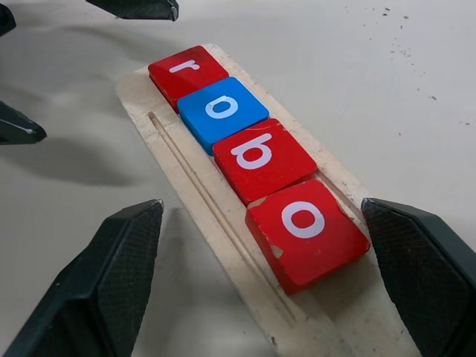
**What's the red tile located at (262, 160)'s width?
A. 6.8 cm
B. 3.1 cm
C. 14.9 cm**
B.

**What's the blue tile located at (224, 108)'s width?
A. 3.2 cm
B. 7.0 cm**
A.

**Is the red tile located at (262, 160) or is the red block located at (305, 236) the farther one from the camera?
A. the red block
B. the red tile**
B.

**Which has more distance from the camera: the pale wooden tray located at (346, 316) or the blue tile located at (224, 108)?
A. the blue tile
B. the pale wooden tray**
A.

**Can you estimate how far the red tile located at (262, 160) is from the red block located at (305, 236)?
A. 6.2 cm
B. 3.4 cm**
B.

